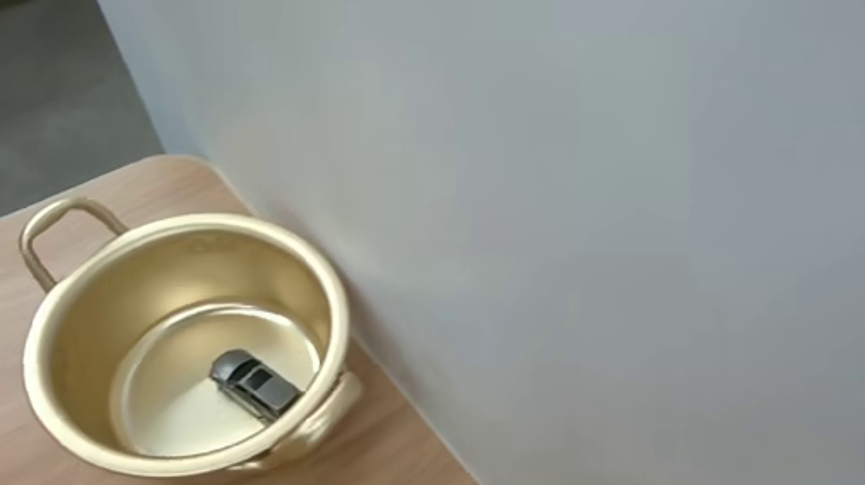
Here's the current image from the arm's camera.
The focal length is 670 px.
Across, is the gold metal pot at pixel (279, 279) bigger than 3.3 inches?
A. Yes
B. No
A
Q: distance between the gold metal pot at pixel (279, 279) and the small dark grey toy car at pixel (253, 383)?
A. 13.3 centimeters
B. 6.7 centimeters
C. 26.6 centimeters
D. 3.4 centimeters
B
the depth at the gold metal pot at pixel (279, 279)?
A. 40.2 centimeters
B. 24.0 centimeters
A
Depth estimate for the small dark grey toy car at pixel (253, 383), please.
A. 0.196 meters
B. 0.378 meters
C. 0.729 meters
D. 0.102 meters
B
